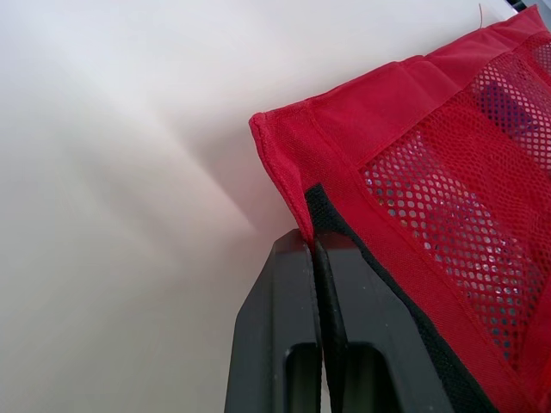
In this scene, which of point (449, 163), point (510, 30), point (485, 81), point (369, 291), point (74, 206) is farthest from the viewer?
point (510, 30)

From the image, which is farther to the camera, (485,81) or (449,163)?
(485,81)

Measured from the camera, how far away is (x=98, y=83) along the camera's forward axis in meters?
0.11

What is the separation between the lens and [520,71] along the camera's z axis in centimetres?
20.5

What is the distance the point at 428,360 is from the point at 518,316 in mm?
85

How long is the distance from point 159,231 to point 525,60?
0.26 m

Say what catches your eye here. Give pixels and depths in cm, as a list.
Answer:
- first-aid pouch [448,199]: 12.8 cm

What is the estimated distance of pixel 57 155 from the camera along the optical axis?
0.09 meters

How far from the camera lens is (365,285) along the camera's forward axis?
6.7cm

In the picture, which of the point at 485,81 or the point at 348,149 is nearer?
the point at 348,149

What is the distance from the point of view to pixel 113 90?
10.9 centimetres

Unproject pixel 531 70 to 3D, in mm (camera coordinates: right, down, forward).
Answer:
(166, -89, 218)

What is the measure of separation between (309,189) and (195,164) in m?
0.04

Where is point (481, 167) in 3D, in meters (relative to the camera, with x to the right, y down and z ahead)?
(0.091, -0.018, 0.149)

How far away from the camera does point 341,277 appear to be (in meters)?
0.07

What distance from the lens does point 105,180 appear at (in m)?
0.10

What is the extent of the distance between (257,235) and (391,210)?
0.156ft

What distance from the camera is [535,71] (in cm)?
22.6
